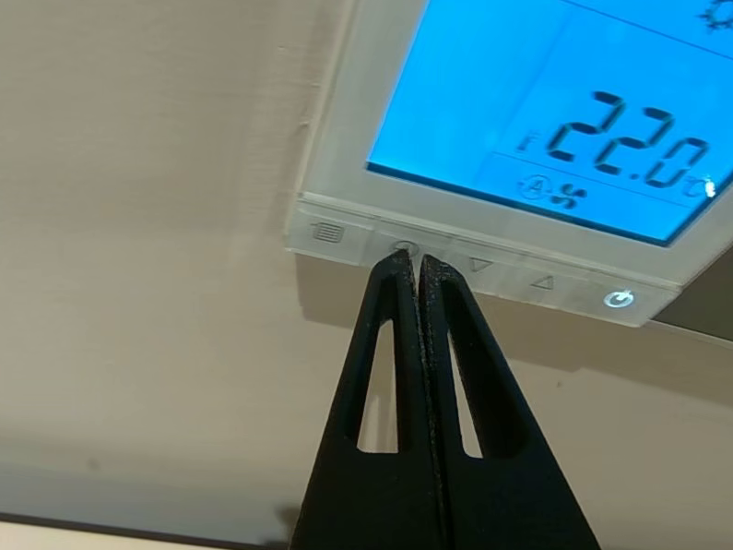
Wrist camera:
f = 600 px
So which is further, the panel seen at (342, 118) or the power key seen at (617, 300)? power key
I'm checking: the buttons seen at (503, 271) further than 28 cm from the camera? No
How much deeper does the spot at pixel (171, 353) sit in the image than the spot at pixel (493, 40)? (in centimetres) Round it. 10
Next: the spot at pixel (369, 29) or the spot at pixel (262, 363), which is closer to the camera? spot at pixel (369, 29)
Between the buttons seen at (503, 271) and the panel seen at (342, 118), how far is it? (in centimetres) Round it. 5
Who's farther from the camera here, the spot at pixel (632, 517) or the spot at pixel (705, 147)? spot at pixel (632, 517)
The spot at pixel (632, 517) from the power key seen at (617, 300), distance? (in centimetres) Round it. 19
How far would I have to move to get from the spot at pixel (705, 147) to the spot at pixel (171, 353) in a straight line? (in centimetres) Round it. 16
